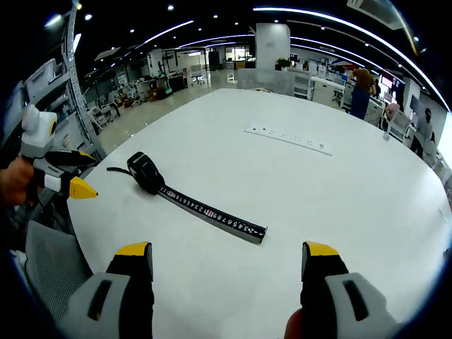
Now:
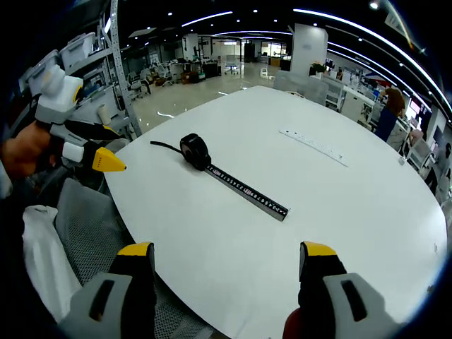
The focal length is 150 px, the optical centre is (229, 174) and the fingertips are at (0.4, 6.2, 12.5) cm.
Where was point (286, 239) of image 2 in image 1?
[267, 264]
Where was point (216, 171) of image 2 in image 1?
[170, 193]
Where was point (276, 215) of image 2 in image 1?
[250, 238]
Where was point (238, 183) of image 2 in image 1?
[196, 204]
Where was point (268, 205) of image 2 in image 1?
[237, 226]
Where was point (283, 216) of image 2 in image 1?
[260, 237]
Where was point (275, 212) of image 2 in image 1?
[248, 235]
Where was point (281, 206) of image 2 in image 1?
[255, 225]
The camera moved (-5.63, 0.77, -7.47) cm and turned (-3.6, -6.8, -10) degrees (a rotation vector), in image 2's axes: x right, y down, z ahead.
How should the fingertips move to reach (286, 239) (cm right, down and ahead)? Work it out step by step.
Match in image 1: (267, 264)
Lens distortion: too large to triangulate
Depth by eye ≈ 26.5 cm
Right of the camera ≈ 11.4 cm
Down from the camera ≈ 13.1 cm
From the fingertips = (right, down, depth) - fingertips = (11.4, 13.1, 26.5) - (0.4, 6.2, 12.5) = (11.0, 6.9, 14.0) cm
Between the fingers? no
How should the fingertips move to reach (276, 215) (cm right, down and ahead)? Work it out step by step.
Match in image 1: (250, 238)
Lens distortion: too large to triangulate
Depth by eye ≈ 29.6 cm
Right of the camera ≈ 9.9 cm
Down from the camera ≈ 8.7 cm
From the fingertips = (right, down, depth) - fingertips = (9.9, 8.7, 29.6) - (0.4, 6.2, 12.5) = (9.5, 2.5, 17.1) cm
Between the fingers? no
